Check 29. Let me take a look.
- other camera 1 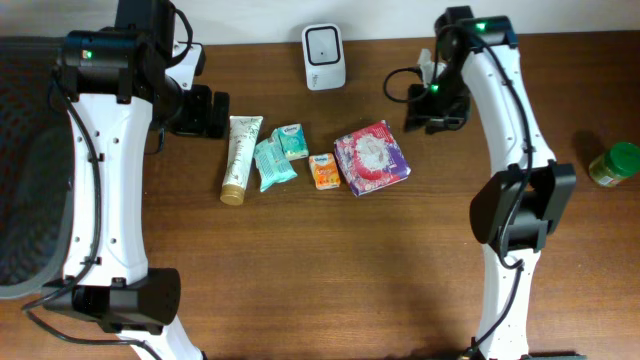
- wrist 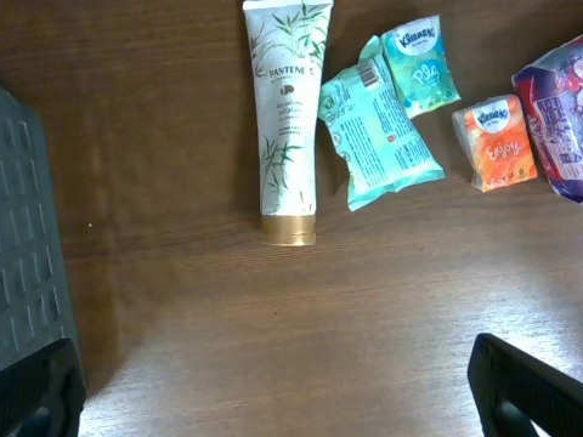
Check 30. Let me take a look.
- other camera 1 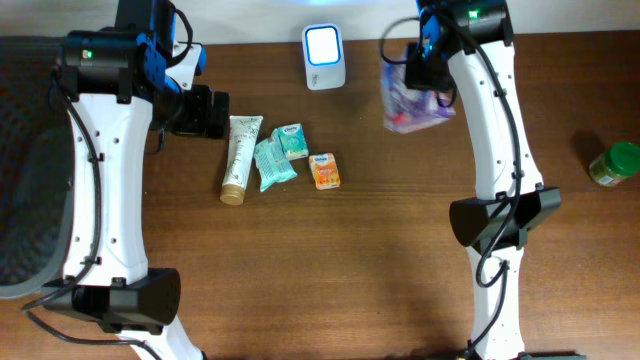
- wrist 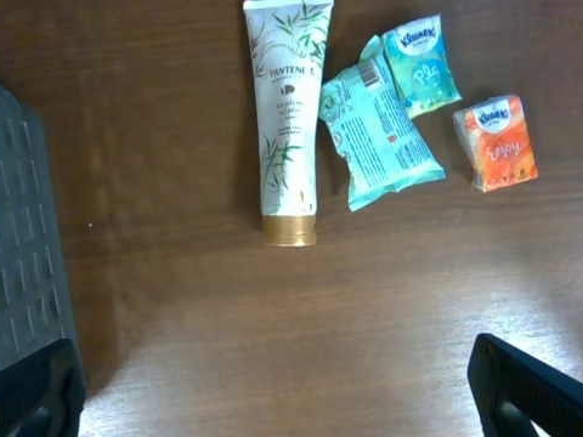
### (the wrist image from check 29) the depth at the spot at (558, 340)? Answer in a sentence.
The spot at (558, 340) lies at roughly 408 mm from the camera.

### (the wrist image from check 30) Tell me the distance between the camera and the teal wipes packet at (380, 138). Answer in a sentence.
Along the camera's viewing axis, the teal wipes packet at (380, 138) is 329 mm out.

